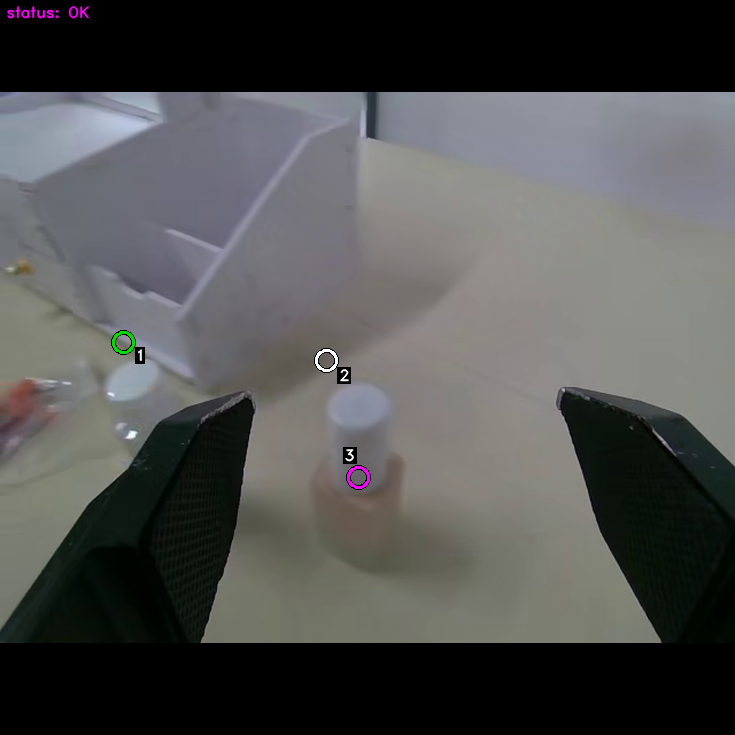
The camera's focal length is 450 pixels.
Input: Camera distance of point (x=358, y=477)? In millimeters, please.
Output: That's 181 mm.
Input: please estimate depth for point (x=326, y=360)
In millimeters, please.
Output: About 339 mm from the camera.
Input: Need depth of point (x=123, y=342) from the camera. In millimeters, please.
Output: The depth is 348 mm.
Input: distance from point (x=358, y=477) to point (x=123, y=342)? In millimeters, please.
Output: Just about 258 mm.
